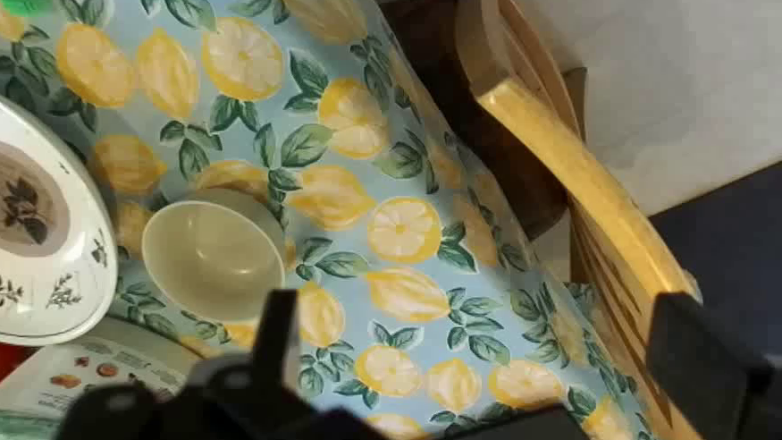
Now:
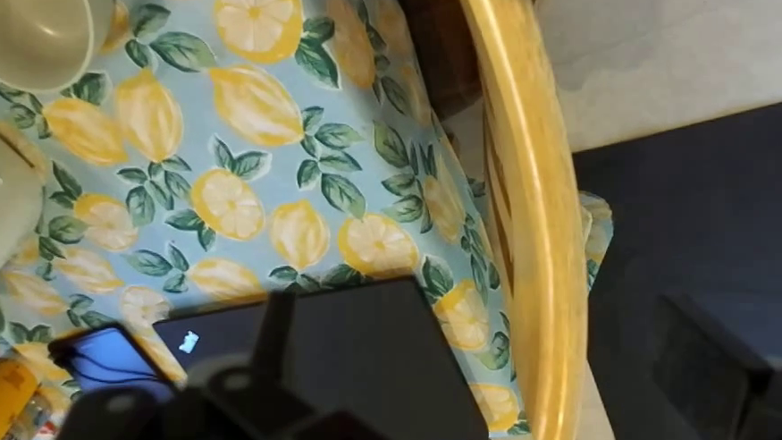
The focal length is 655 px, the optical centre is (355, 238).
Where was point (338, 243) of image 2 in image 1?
[489, 387]
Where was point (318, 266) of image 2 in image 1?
[473, 407]
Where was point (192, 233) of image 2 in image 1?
[358, 397]
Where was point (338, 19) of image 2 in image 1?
[464, 217]
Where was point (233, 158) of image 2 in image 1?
[390, 335]
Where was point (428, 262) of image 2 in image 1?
[572, 390]
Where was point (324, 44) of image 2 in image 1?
[460, 242]
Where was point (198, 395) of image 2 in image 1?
on the gripper
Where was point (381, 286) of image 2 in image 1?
[534, 417]
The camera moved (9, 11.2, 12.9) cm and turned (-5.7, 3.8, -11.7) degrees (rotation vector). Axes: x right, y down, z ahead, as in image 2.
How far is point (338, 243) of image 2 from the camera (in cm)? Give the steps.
In image 1: (489, 387)
Lens distortion: small
Without the rotation = (489, 387) rotated by (5.7, -3.8, 11.7) degrees = (417, 338)
Parallax in y = 338 − 243 = 95 px
Pixels from centre = 338 − 238 = 100 px
Depth = (focal length × move down − pixels from centre × move ahead) / parallax = (655 × 11.2 − 100 × 12.9) / 95 = (7336 − 1290) / 95 = 6046 / 95 = 63.6 cm
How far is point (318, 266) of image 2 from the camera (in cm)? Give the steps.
In image 1: (473, 407)
Lens distortion: small
Without the rotation = (473, 407) rotated by (5.7, -3.8, 11.7) degrees = (398, 354)
Parallax in y = 354 − 266 = 88 px
Pixels from centre = 354 − 238 = 116 px
Depth = (focal length × move down − pixels from centre × move ahead) / parallax = (655 × 11.2 − 116 × 12.9) / 88 = (7336 − 1496.4) / 88 = 5839.6 / 88 = 66.4 cm
